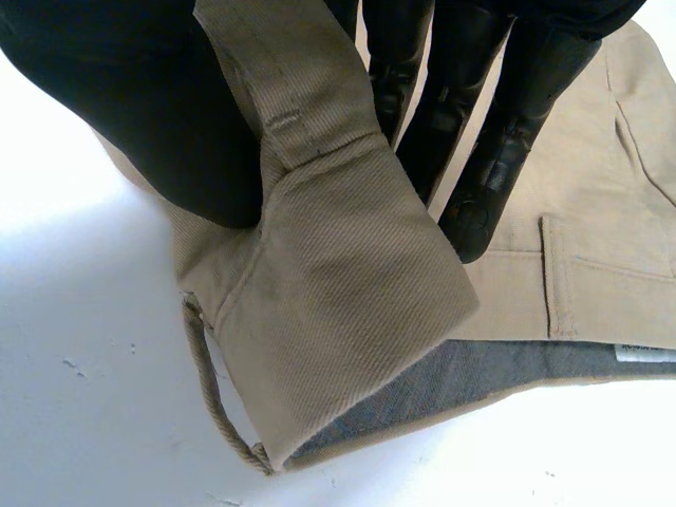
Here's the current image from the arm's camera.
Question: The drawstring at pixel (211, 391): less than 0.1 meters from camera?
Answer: no

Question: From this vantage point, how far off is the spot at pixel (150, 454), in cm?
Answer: 12.2

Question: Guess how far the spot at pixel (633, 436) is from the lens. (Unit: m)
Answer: 0.215

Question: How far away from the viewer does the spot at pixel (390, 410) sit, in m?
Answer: 0.156

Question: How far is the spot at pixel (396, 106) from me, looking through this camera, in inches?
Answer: 5.2

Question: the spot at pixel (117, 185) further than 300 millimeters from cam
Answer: no

